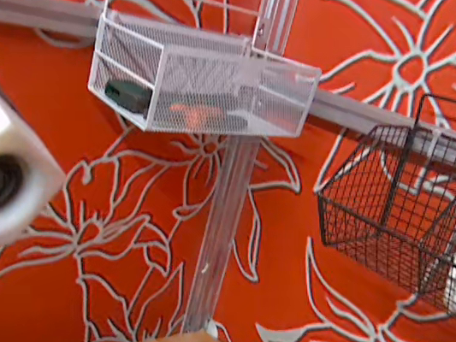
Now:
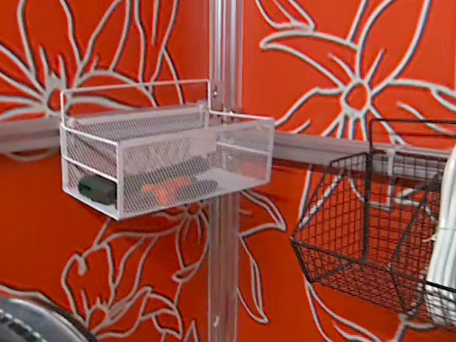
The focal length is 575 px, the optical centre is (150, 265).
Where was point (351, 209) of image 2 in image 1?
[376, 184]
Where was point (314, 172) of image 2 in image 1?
[345, 138]
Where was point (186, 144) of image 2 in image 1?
[232, 69]
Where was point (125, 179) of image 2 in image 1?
[160, 89]
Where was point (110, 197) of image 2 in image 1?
[141, 104]
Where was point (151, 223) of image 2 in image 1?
[166, 150]
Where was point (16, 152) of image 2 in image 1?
[47, 32]
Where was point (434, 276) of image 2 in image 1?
out of view
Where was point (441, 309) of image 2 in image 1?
out of view
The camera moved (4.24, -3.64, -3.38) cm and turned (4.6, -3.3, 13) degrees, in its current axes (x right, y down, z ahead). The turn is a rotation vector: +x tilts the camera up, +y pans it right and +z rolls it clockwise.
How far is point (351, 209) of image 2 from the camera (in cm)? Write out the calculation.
Same point in image 1: (376, 184)
Lens distortion: small, but non-square pixels can throw off triangulation
Estimated depth ≈ 75.1 cm
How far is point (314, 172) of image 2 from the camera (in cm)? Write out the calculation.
Same point in image 1: (345, 138)
Lens distortion: small, but non-square pixels can throw off triangulation
Estimated depth ≈ 80.8 cm
